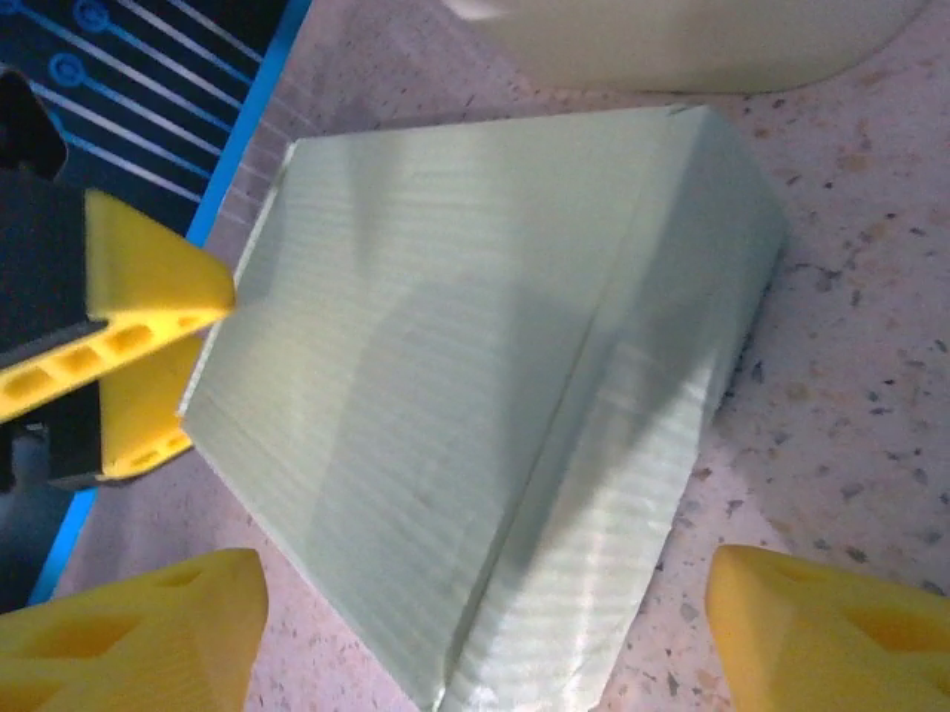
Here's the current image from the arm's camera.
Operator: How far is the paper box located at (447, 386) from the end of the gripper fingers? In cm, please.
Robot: Approximately 3.3 cm.
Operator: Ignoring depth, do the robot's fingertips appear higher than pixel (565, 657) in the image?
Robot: Yes.
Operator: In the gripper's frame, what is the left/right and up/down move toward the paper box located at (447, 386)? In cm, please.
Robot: 0.7 cm to the left, 2.3 cm up.
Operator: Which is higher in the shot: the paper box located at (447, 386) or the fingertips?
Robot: The paper box located at (447, 386).
